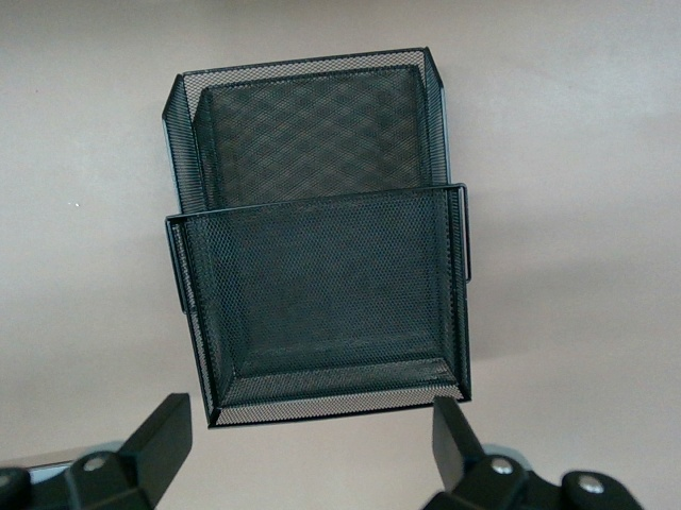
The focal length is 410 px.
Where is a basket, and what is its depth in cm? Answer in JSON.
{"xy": [325, 303], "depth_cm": 49.9}
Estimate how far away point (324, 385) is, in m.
0.42
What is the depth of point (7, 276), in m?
0.50
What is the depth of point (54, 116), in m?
0.47
